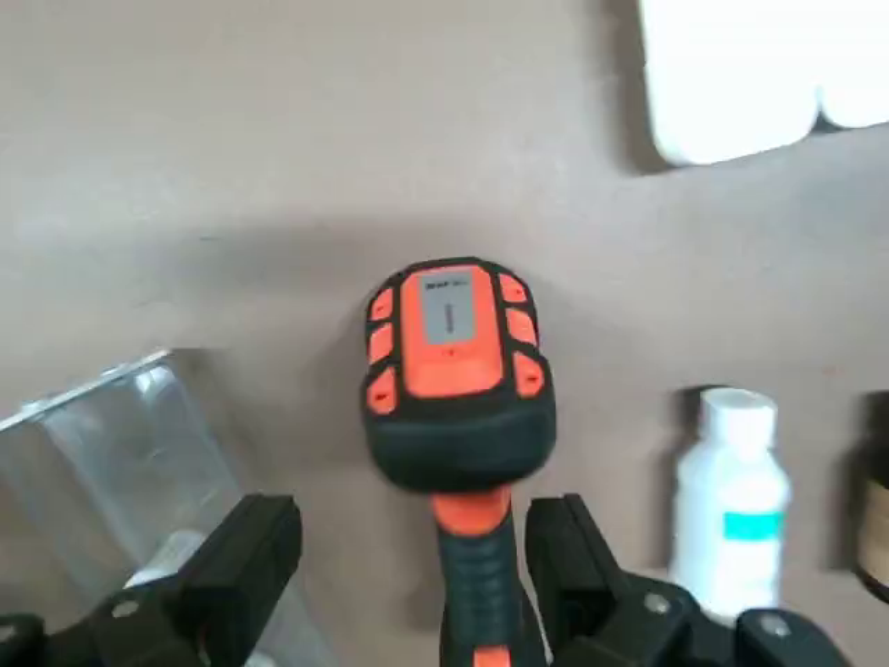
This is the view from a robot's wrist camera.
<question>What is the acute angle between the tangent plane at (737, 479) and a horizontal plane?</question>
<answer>about 35 deg</answer>
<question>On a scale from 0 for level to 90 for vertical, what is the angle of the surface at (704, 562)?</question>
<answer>about 56 deg</answer>
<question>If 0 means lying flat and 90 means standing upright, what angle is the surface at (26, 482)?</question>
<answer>about 0 deg</answer>
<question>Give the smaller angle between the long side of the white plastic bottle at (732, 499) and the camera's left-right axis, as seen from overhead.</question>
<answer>about 89 deg</answer>
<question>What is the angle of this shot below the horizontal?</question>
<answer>about 76 deg</answer>
